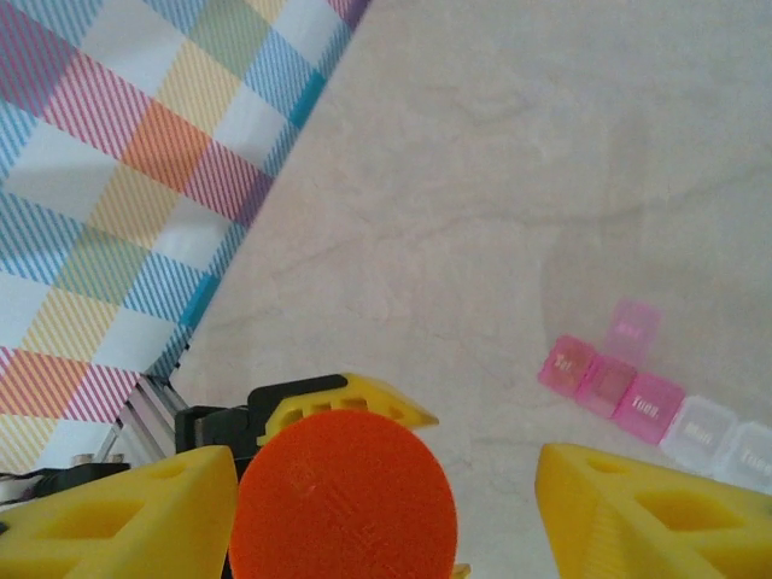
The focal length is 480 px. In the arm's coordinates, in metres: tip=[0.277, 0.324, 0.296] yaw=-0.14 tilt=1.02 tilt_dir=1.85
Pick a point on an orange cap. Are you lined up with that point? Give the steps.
Orange cap: pixel (346, 499)
Spot straight below the gripper: (387, 469)
Gap right in the picture: about -0.002 m
Gap up in the picture: about -0.006 m
Picture right, in the arm's axes = (cos(yaw), sin(yaw)) = (cos(-0.14), sin(-0.14)) = (0.990, -0.140)
Picture up, in the arm's axes = (-sin(yaw), cos(yaw)) = (0.140, 0.990)
Move = gap right * picture right + gap up * picture up = -0.002 * (0.990, -0.140) + (-0.006) * (0.140, 0.990) = (-0.003, -0.006) m
Goal = tip + move = (0.277, 0.324) + (-0.003, -0.006) = (0.274, 0.318) m
Length of the move = sqrt((-0.003)^2 + (-0.006)^2) = 0.007 m
Lined up (within 0.02 m)? 0.007 < 0.02, so yes
